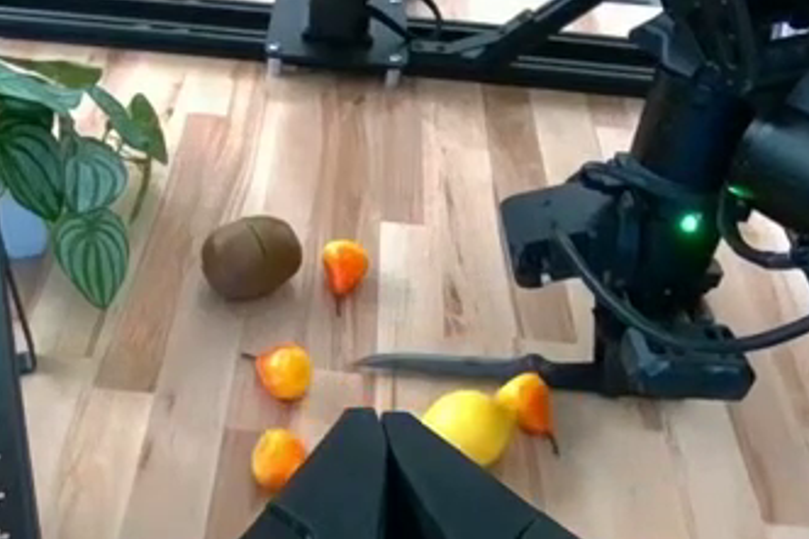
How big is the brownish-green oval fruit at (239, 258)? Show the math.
Physical size ≈ 6.3 cm
Edges: (203, 258), (300, 258)
Apparent size = 300 - 203 = 97 px
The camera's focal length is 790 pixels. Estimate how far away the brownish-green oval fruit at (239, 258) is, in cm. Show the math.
Distance from the camera = focal length × physical size / apparent size = 790 × 6.3 / 97 = 51.3 cm
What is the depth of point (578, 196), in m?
0.414
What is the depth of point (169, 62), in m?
0.712
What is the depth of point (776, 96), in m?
0.338
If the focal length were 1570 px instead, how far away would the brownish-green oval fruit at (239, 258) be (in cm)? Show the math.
Distance from the camera = focal length × physical size / apparent size = 1570 × 6.3 / 97 = 102.0 cm
